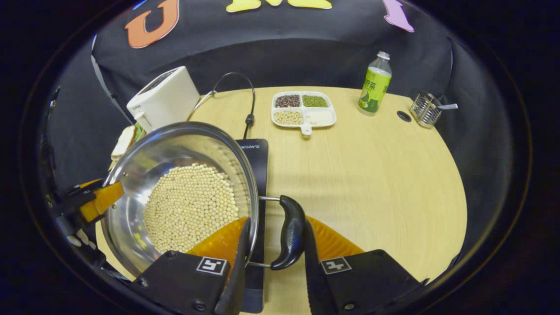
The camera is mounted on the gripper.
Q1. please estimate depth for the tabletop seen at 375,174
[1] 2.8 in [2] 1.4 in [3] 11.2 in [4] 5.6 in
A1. [3] 11.2 in

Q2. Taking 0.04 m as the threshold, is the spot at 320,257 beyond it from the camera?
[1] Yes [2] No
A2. [1] Yes

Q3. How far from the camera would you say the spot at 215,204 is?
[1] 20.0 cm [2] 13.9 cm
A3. [1] 20.0 cm

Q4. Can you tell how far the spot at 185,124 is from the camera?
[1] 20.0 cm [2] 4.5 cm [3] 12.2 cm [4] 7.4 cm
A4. [1] 20.0 cm

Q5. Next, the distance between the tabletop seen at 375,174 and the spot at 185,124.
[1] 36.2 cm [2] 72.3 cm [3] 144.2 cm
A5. [1] 36.2 cm

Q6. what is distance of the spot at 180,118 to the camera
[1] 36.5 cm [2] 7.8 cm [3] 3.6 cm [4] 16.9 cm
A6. [1] 36.5 cm

